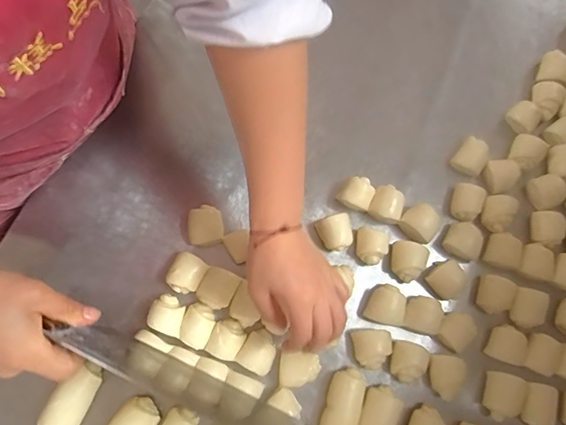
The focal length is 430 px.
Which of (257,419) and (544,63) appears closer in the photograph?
(257,419)

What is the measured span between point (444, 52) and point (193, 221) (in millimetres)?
394

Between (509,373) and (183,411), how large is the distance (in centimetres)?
34.6

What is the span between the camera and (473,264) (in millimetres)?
512

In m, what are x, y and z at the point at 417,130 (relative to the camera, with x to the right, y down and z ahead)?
(0.169, -0.104, 0.544)

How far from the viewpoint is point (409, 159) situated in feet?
1.75

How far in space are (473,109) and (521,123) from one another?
0.193 ft

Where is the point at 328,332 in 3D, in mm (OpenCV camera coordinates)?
(42, 111, 401)

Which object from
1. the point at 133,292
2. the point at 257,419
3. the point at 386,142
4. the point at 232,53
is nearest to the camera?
the point at 232,53

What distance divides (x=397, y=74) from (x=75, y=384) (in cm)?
51.5

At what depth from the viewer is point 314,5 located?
0.964 ft

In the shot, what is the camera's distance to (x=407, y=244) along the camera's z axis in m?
0.49

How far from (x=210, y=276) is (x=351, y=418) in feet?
0.67

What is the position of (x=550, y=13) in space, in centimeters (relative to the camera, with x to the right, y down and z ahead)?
(36.1, -26.9, 58.0)

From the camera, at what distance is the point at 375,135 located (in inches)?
21.47

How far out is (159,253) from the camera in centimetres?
49.7

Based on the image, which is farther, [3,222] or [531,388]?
[3,222]

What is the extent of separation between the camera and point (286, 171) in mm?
365

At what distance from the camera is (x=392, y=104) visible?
554 mm

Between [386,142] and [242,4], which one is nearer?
[242,4]

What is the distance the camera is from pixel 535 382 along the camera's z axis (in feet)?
1.50

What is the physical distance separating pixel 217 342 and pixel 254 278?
10.5 centimetres

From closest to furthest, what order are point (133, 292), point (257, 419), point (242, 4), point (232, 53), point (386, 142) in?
point (242, 4) → point (232, 53) → point (257, 419) → point (133, 292) → point (386, 142)
